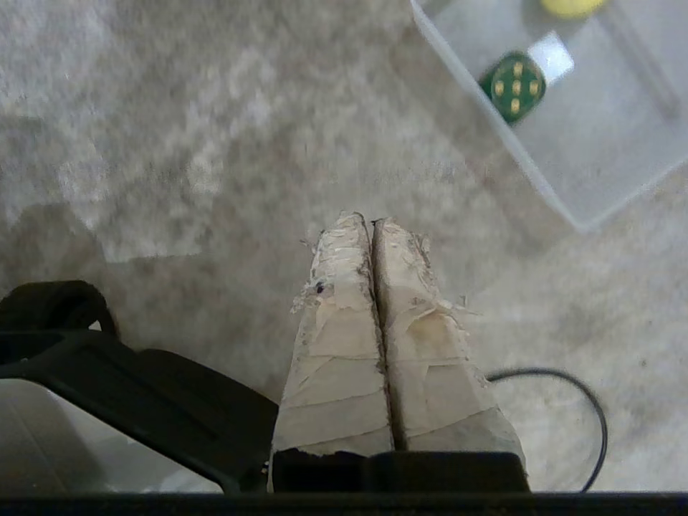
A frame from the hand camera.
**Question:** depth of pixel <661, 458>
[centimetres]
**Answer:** Somewhere near 58.0 centimetres.

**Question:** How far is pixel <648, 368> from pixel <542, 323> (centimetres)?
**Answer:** Best guess: 14.0 centimetres.

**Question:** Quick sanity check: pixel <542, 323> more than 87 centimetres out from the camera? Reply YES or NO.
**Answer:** NO

